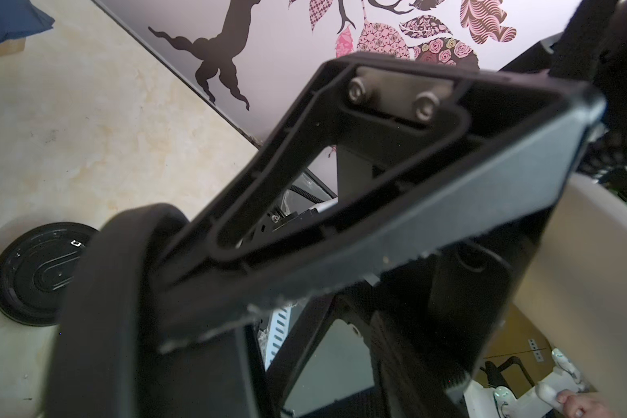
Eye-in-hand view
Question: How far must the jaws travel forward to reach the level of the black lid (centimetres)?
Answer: About 13.7 cm.

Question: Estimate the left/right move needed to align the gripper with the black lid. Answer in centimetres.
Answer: About 26.1 cm to the left, I think.

